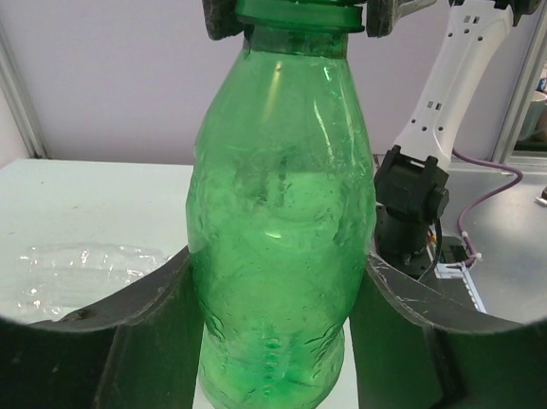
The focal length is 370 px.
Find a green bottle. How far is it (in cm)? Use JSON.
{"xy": [282, 204], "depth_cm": 9.4}
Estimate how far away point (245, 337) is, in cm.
11.5
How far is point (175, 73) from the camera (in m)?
0.74
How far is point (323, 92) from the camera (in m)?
0.09
